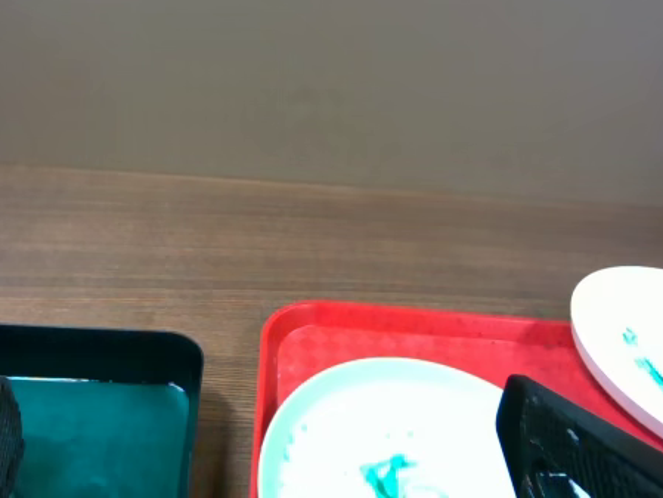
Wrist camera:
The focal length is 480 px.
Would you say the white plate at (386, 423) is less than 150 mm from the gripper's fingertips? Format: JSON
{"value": false}
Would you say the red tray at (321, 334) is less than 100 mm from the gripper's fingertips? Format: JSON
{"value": false}
